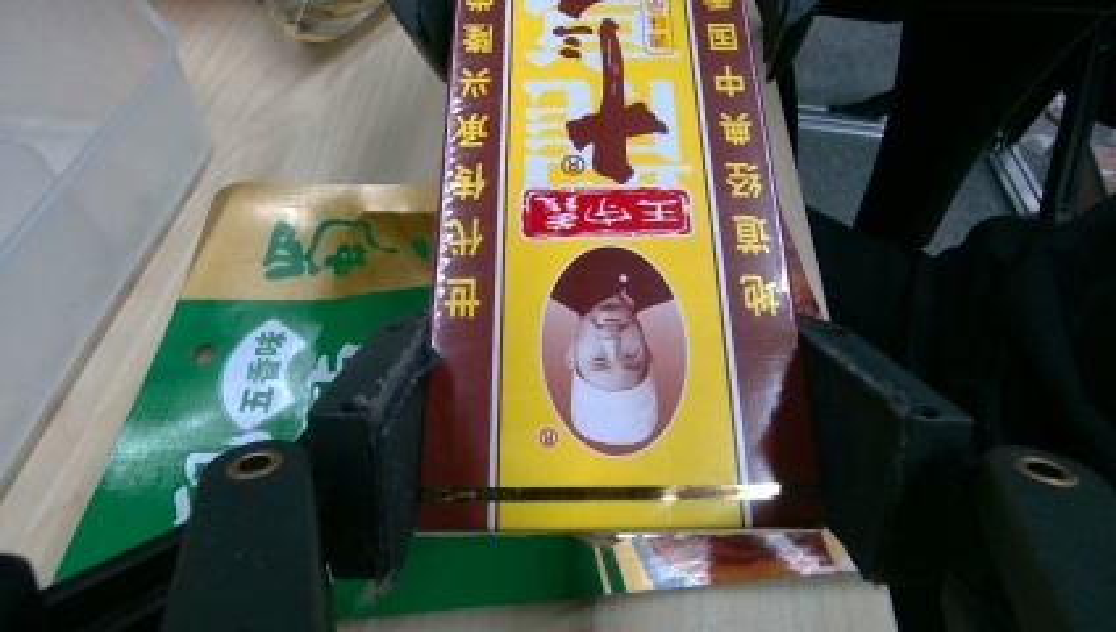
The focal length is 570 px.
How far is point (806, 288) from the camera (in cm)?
21.7
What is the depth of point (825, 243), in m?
0.341
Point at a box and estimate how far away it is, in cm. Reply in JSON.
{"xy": [617, 417], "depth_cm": 8.5}
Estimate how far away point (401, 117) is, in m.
0.269
